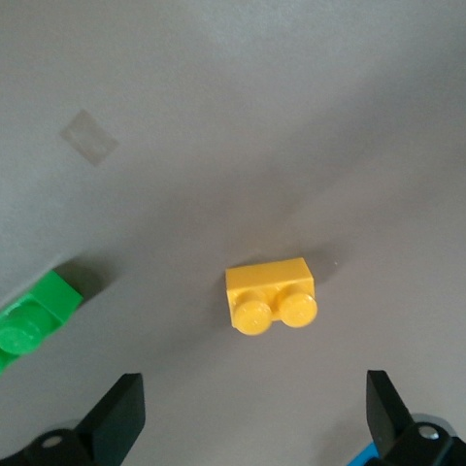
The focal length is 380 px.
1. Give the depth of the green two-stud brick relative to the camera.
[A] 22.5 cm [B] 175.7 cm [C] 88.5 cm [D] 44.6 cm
[A] 22.5 cm
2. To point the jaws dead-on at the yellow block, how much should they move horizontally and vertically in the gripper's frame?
0.3 cm right / 1.4 cm up
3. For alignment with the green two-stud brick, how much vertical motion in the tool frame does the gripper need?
0.3 cm up
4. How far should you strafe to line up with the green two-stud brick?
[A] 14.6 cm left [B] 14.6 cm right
[A] 14.6 cm left
